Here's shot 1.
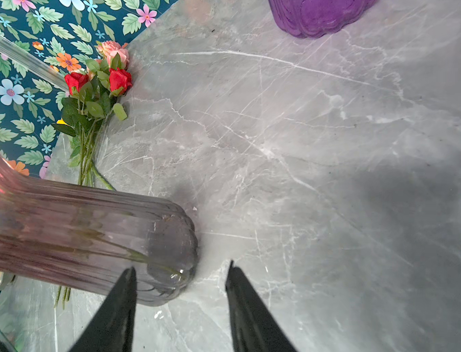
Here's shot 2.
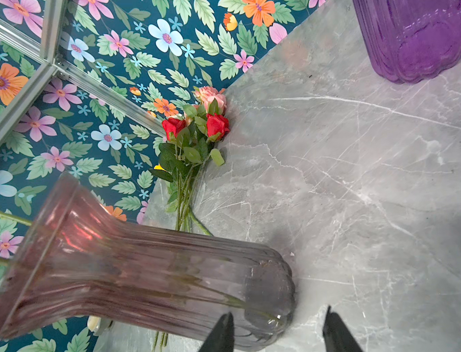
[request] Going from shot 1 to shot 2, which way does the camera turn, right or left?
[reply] left
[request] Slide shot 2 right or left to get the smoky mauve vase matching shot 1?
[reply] left
